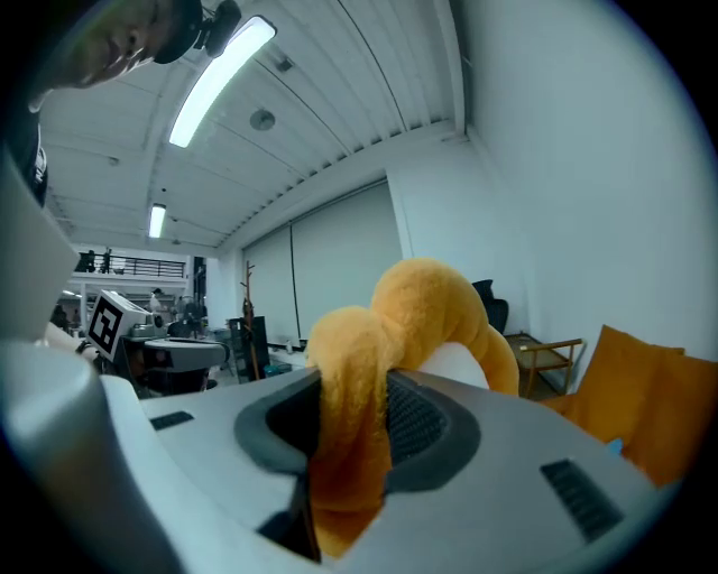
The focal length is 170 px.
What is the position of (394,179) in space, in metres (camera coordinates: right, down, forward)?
(0.407, -1.134, 1.645)

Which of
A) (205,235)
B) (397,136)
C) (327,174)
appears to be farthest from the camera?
(205,235)

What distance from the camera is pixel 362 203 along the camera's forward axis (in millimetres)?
2021

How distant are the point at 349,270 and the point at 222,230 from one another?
3018 mm

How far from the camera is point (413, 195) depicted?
5.085 ft

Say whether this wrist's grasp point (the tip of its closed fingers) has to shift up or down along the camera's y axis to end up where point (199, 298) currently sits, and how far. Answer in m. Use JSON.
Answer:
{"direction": "down", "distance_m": 0.468}

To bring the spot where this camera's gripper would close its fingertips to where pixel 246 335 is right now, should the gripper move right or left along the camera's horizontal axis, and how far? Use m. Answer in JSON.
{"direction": "left", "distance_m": 1.205}

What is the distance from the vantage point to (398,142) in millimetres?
1545

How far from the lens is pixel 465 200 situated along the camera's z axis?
1.30m

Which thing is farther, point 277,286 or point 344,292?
point 277,286

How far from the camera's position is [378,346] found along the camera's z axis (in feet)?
0.32

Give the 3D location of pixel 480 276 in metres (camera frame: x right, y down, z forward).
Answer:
(1.038, -0.068, 1.235)

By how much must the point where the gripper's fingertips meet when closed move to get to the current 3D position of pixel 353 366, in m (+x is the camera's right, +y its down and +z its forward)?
(0.005, -0.008, -0.018)

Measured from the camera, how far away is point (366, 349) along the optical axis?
9.4 centimetres

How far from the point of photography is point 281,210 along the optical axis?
7.917 ft

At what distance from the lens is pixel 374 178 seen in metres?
1.88

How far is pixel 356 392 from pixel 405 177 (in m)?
1.99

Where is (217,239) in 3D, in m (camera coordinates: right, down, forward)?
(-3.259, -1.055, 3.235)

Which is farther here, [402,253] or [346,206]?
[346,206]

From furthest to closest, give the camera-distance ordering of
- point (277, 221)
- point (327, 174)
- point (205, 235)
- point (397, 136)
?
point (205, 235) > point (277, 221) > point (327, 174) > point (397, 136)

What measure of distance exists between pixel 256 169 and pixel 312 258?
1412 millimetres

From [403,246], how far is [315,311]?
57.27 inches

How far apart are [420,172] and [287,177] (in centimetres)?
172.2

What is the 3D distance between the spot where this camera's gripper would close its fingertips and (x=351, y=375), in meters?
0.02

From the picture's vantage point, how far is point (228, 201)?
2136 millimetres

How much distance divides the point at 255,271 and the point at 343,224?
2.20m

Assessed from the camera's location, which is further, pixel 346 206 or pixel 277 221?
pixel 277 221
